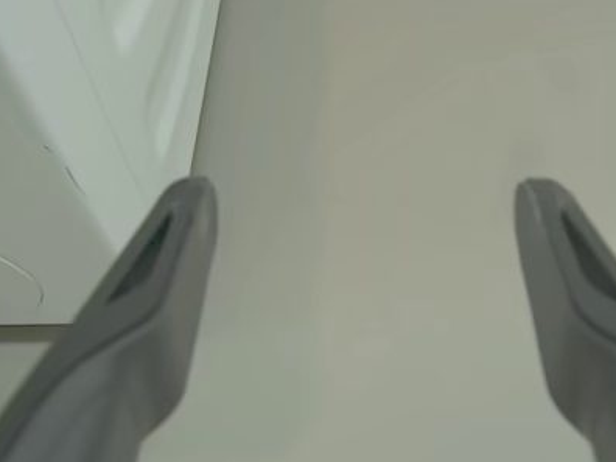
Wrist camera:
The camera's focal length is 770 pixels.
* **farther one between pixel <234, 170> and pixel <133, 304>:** pixel <234, 170>
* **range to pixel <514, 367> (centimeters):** 48.6
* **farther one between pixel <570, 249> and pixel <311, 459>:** pixel <311, 459>
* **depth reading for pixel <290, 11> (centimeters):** 69.6
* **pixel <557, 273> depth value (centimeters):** 9.5
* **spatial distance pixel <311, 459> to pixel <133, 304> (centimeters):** 39.8
